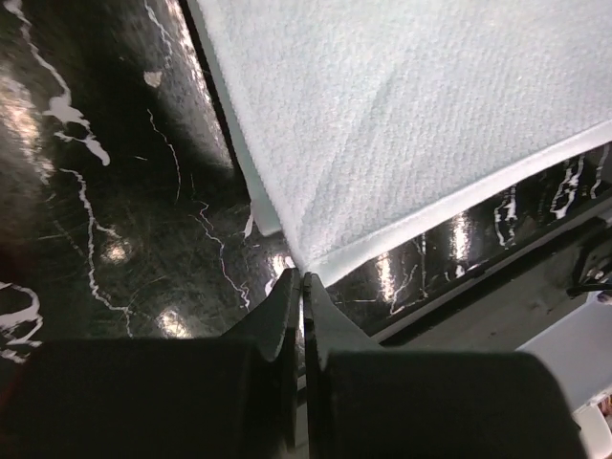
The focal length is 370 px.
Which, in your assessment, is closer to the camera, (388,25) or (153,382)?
(153,382)

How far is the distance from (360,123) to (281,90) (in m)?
0.039

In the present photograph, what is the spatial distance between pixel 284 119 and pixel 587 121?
19.1cm

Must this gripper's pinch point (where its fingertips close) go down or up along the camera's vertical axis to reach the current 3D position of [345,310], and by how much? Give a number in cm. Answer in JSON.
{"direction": "down", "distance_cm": 3.1}

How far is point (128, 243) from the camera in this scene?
15.6 cm

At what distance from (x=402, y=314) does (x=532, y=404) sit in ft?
0.829

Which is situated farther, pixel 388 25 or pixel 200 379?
pixel 388 25

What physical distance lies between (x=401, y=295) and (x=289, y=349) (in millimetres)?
201

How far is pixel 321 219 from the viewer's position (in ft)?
0.558

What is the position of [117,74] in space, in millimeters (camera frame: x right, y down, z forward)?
(-64, -54, 125)

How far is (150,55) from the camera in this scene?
4.98 inches

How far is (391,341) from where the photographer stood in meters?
0.288

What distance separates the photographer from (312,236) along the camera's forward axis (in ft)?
0.558

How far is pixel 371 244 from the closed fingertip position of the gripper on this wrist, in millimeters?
51

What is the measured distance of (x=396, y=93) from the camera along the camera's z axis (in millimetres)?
165

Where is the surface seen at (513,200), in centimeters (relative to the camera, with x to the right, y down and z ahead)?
(14.7, -2.3, 26.3)

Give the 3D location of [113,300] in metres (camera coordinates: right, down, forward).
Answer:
(-0.087, 0.031, 0.167)

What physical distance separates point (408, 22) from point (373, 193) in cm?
7.4

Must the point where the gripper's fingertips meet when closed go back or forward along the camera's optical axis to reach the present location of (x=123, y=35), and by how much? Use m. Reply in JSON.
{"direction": "back", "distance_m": 0.029}

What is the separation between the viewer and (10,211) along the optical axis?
13.1 centimetres

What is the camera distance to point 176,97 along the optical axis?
0.136 metres

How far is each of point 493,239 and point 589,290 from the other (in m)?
0.180

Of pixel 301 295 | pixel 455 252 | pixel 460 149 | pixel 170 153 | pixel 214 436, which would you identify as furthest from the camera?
pixel 455 252

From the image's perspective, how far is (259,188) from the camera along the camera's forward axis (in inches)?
6.72

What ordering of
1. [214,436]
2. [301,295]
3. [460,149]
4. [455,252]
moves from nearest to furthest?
[214,436] → [301,295] → [460,149] → [455,252]

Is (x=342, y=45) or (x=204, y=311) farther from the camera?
(x=204, y=311)

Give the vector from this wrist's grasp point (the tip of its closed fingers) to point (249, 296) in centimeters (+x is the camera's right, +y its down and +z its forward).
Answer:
(-2.9, 1.5, 5.1)
